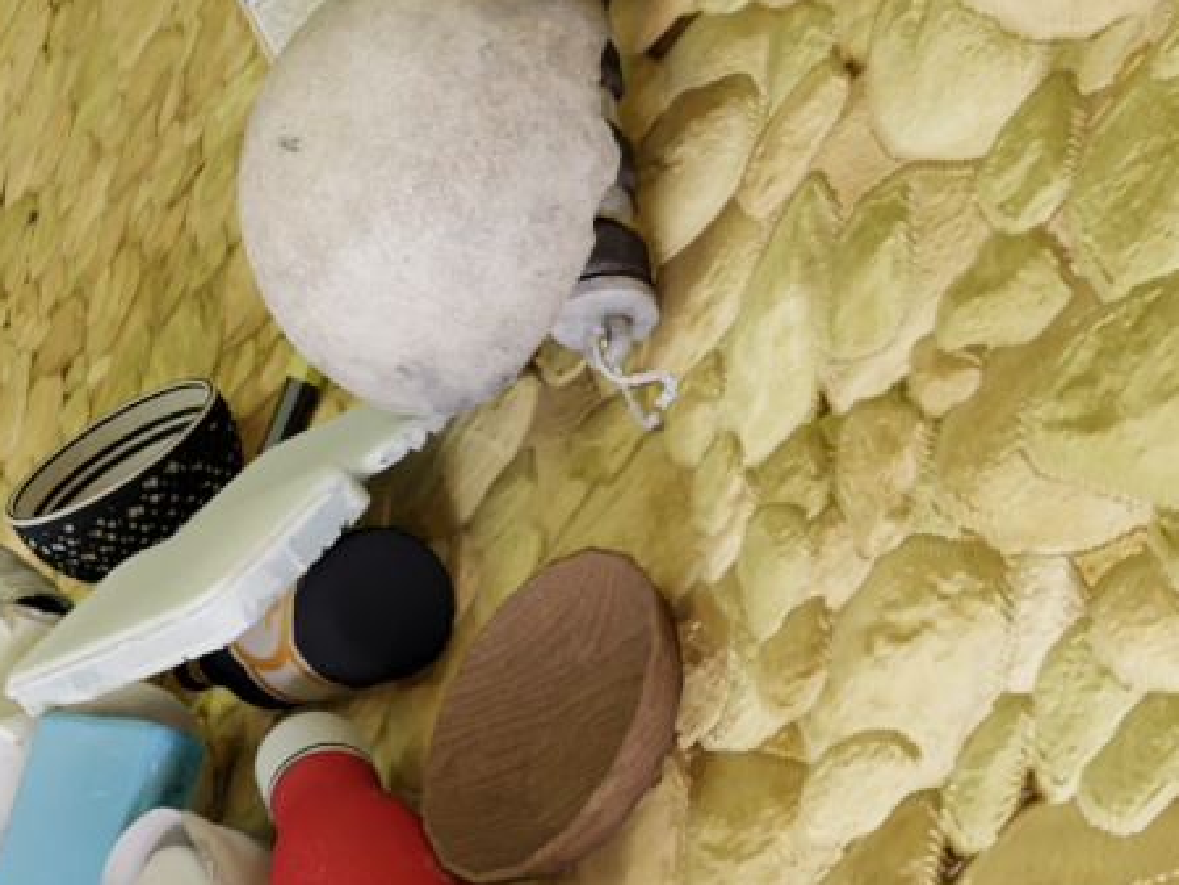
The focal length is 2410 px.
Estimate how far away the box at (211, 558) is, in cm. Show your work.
Edge pixels: (30, 714), (415, 415)
Actual size ≈ 19.8 cm
Apparent size = √((415 − 30)² + (714 − 415)²) = 487 px
Depth = focal length × actual size ÷ apparent size = 2410 × 19.8 ÷ 487 = 98.0 cm
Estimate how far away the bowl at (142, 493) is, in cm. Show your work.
Edge pixels: (29, 552), (227, 403)
Actual size ≈ 12.1 cm
Apparent size = √((227 − 29)² + (552 − 403)²) = 248 px
Depth = focal length × actual size ÷ apparent size = 2410 × 12.1 ÷ 248 = 117.6 cm
